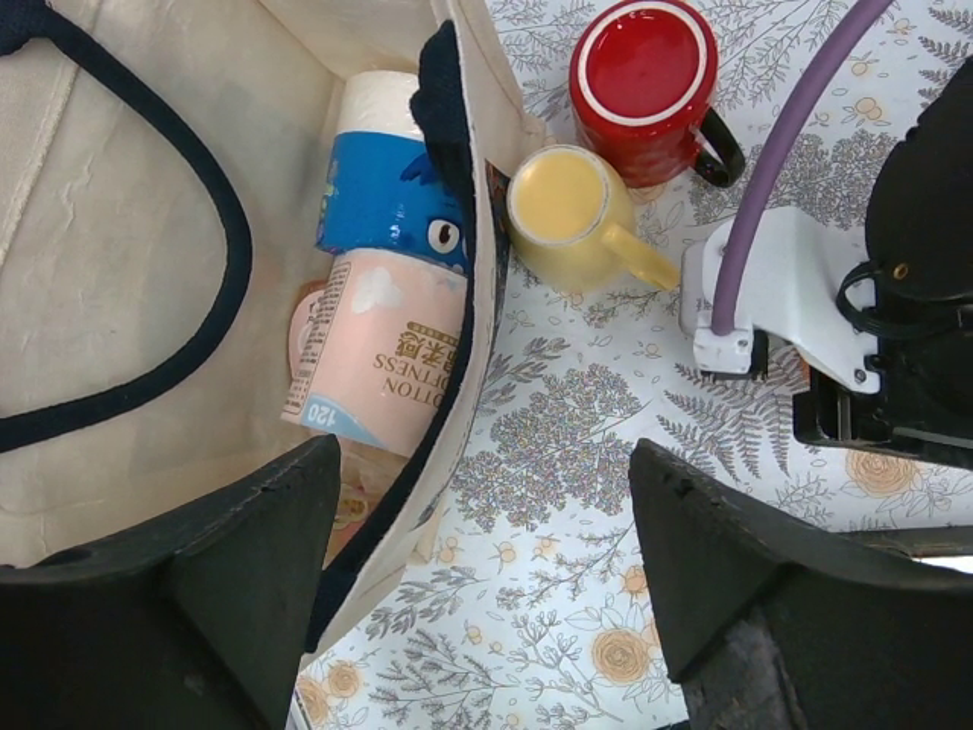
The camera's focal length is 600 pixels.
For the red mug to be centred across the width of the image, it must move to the left.
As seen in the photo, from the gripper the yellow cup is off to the right.
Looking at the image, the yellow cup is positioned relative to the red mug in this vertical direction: down.
